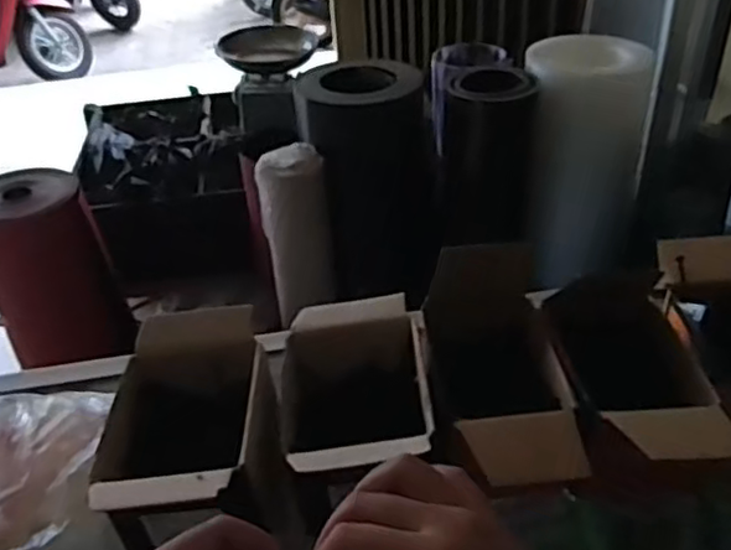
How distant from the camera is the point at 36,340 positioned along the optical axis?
1564 mm

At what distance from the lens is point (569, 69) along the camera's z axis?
4.964ft

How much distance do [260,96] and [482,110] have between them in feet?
2.932

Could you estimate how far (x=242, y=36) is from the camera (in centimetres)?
208.8

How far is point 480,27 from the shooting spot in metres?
2.610

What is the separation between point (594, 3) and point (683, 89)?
0.473 m

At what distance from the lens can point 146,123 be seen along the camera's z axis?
2289 millimetres

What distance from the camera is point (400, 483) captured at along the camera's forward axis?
1.055 ft

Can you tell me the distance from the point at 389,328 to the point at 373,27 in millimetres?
2144

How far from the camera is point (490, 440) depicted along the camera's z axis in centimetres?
45.6

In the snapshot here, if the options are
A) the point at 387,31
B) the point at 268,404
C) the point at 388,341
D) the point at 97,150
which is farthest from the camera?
the point at 387,31

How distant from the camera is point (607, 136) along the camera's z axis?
1.566m

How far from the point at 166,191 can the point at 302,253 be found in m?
0.497

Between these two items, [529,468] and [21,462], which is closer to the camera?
[529,468]

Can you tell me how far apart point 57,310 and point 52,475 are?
43.65 inches

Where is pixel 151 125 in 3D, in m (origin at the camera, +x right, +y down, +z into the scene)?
(-0.639, -0.446, 2.302)

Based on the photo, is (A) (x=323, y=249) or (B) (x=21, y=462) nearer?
(B) (x=21, y=462)

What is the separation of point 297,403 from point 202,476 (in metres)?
0.116

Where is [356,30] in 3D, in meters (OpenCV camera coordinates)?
(-0.030, -0.793, 2.494)

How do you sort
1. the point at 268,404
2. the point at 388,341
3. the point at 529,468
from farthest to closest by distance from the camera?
the point at 388,341 > the point at 268,404 > the point at 529,468

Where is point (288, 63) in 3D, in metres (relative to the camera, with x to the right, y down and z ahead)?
(-0.209, -0.571, 2.081)

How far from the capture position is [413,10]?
254.2cm
